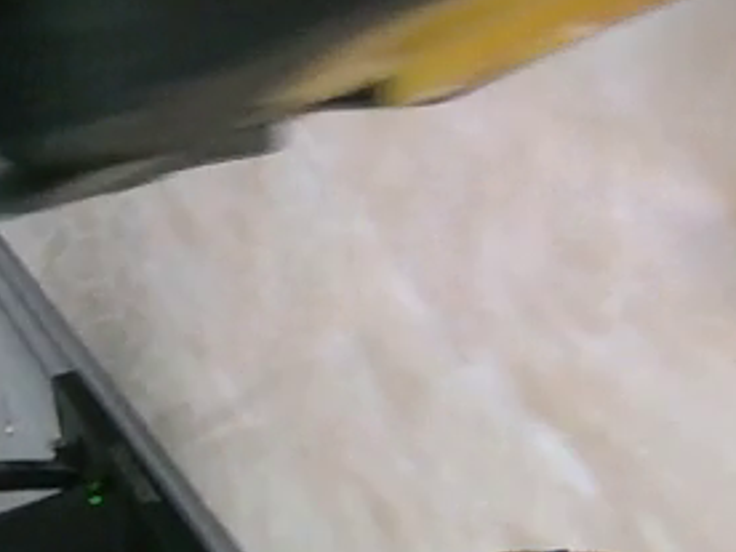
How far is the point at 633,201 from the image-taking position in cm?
13.0

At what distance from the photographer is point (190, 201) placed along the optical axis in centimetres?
29.0

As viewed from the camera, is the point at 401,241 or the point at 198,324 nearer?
the point at 401,241

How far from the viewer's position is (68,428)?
0.481 metres

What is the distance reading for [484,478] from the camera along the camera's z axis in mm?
184

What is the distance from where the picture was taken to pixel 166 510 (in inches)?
15.31

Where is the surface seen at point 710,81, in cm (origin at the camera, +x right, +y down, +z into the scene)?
(3.8, -2.2, 11.3)

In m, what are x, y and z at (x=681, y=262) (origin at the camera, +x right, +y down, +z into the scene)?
(0.038, -0.002, 0.125)

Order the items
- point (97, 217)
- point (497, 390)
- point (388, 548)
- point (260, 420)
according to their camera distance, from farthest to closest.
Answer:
point (97, 217), point (260, 420), point (388, 548), point (497, 390)

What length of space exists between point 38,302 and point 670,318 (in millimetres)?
440

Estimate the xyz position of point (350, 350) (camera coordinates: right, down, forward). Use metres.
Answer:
(-0.003, 0.015, 0.221)

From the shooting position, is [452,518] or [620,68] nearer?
[620,68]

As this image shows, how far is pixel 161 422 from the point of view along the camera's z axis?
1.227 feet

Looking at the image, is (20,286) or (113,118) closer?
(113,118)

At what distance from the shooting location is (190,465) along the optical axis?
0.353m

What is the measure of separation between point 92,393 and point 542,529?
329mm

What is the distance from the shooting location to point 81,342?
461mm

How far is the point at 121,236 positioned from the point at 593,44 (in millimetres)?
259

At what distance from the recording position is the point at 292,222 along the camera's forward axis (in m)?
0.232

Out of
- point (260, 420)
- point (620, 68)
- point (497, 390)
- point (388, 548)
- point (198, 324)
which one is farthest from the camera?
point (198, 324)

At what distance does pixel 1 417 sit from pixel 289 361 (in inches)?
20.20

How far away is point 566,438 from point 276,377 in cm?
11.8

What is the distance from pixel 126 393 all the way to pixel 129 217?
8.6 centimetres
